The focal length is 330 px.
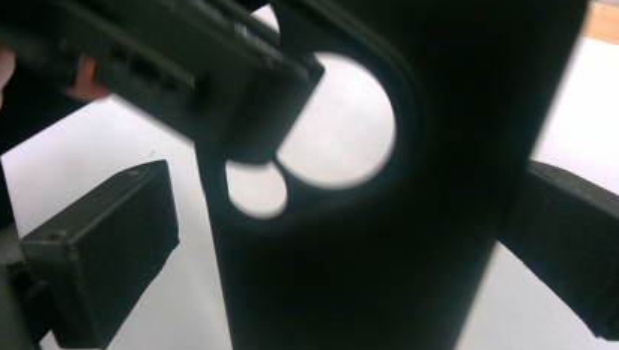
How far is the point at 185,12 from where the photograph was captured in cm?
5.4

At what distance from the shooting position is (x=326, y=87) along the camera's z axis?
0.326 metres

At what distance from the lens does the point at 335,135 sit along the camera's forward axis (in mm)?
283

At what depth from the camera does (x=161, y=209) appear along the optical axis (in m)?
0.081

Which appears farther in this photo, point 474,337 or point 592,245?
point 474,337

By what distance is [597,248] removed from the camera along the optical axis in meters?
0.064

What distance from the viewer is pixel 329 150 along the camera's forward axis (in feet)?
0.897

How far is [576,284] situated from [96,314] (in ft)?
0.313

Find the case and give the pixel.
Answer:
[355,223]

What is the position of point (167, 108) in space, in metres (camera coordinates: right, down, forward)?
(-0.027, -0.012, 0.061)

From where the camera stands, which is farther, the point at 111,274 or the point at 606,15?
the point at 606,15

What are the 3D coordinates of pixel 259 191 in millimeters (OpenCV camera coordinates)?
(-40, 13, 263)

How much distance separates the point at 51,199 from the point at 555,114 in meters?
0.442

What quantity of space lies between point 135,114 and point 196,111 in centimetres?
34.7

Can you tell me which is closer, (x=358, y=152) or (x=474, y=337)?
(x=474, y=337)

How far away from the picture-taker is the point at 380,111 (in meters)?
0.289

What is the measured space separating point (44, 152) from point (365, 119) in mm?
345

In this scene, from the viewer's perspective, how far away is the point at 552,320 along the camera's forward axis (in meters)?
0.167
